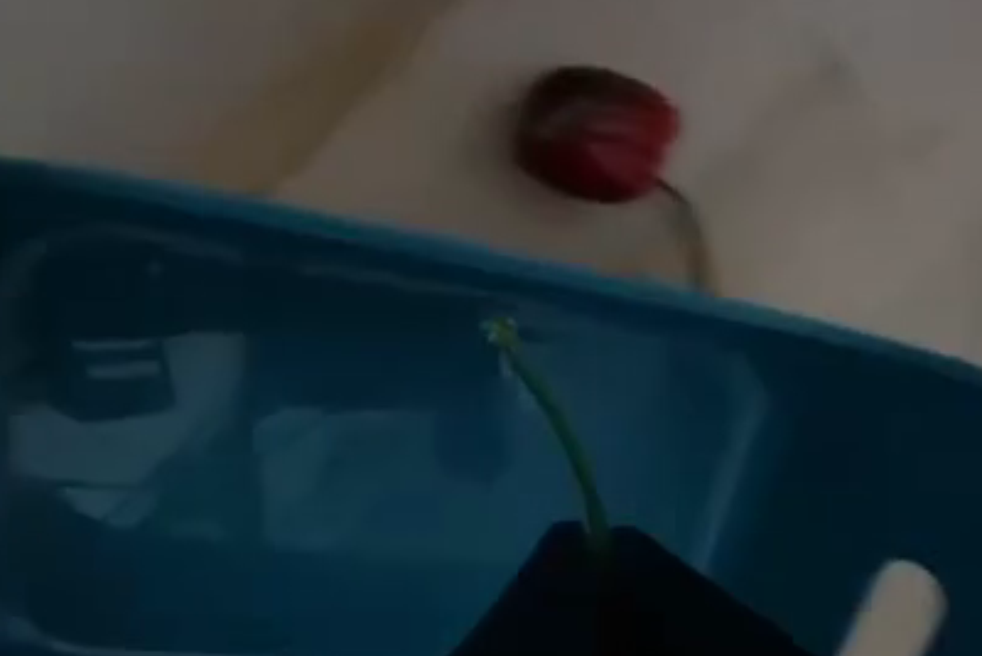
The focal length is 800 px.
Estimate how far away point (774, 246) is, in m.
0.143
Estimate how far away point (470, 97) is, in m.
0.120
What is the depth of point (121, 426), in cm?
12.2
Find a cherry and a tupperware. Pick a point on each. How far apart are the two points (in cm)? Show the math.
Cherry: at (597, 131), depth ≈ 10.9 cm
Tupperware: at (298, 475), depth ≈ 13.3 cm
Gap across the image ≈ 6.8 cm
Depth gap = 13.3 - 10.9 = 2.4 cm
Straight-line distance = √(gap across the image² + depth gap²) = √(6.8² + 2.4²) = 7.2 cm
